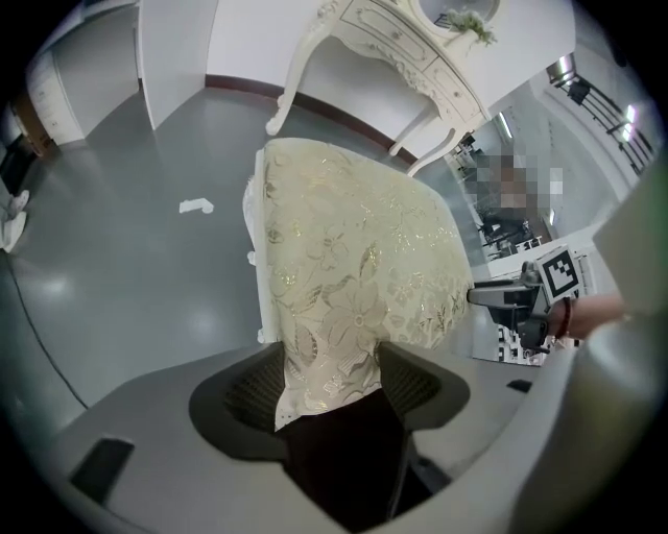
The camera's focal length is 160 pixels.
In the comparison between point column 239, row 289 and point column 223, row 152, the closer to the camera is point column 239, row 289.
The estimated depth of point column 222, row 256 from the camera is 16.6 in.
Between point column 411, row 141 and point column 223, row 196, the one more in the foreground is point column 223, row 196.
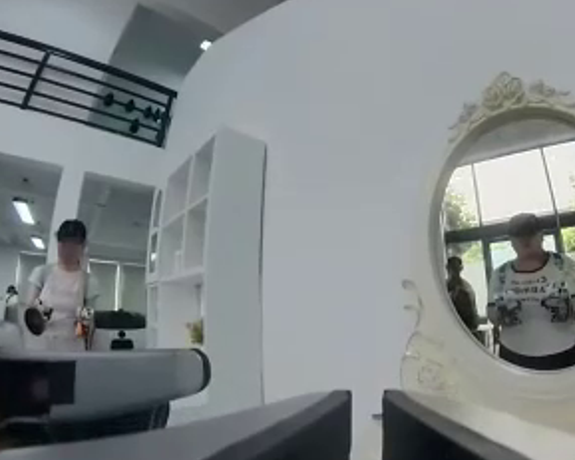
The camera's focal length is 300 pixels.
In the comparison between point column 128, row 120 and point column 379, row 375, the closer to the camera is point column 379, row 375.
The estimated depth of point column 134, row 379 from the camera is 5.0 in.
Between point column 269, row 90 and point column 562, row 194, the one more in the foreground is point column 562, row 194.
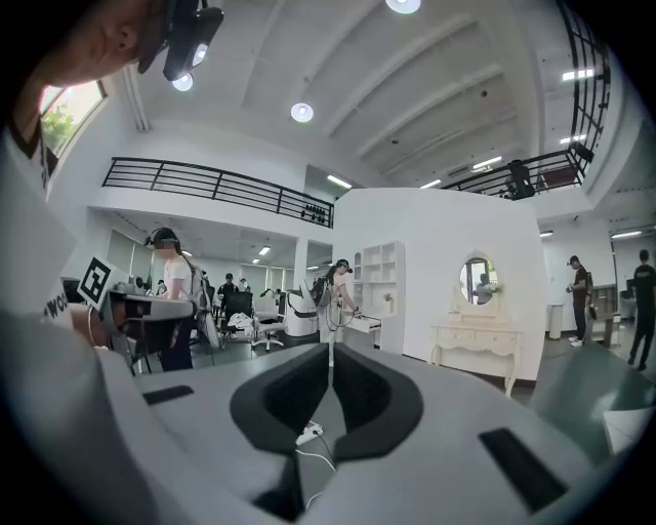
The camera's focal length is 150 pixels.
In the comparison between point column 436, row 204 and point column 262, row 156, the closer to the camera is point column 436, row 204.
The estimated depth of point column 398, row 144 from the camera is 175.0 in.
Between point column 424, row 309 and point column 370, row 179, the one more in the foreground is point column 424, row 309.
